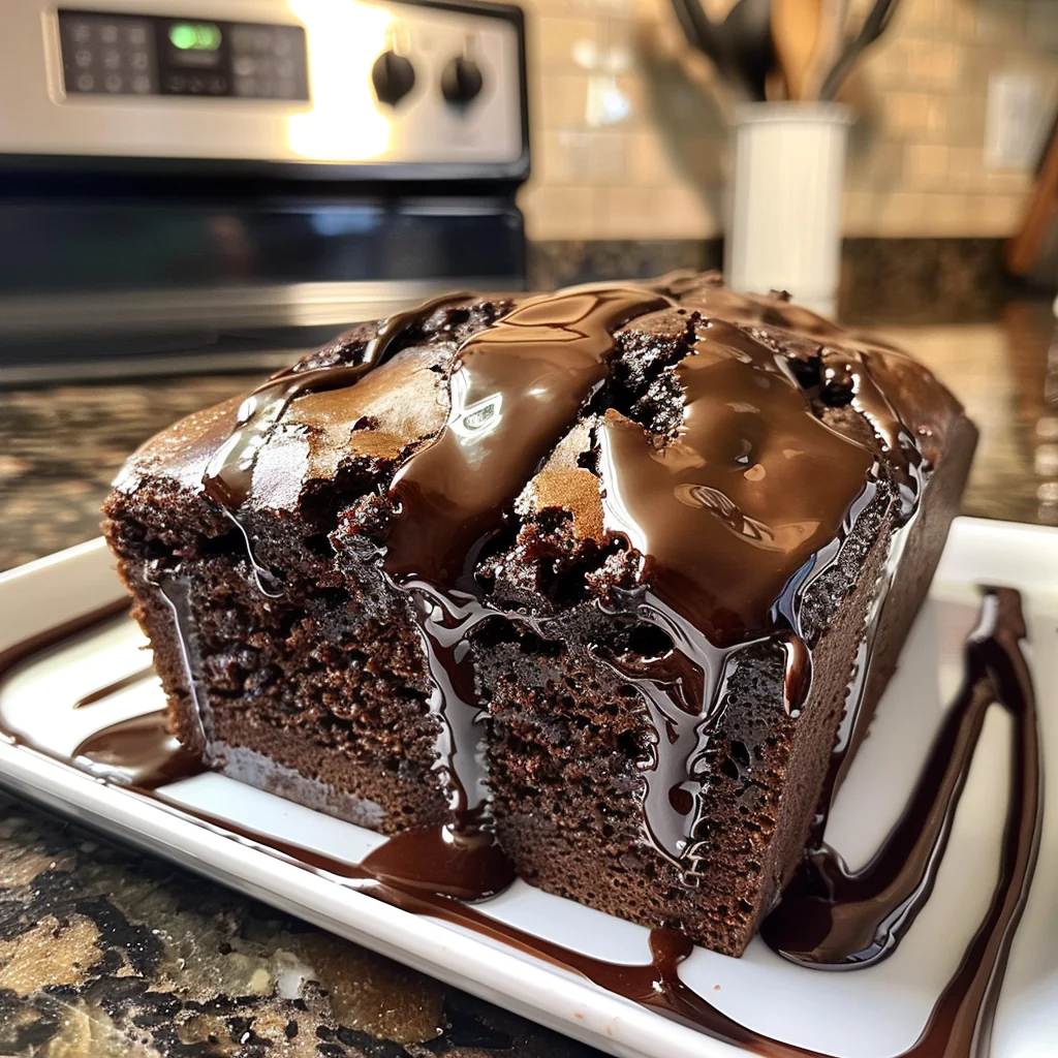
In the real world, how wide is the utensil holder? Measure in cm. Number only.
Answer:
8.7
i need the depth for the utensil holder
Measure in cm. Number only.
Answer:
110.6
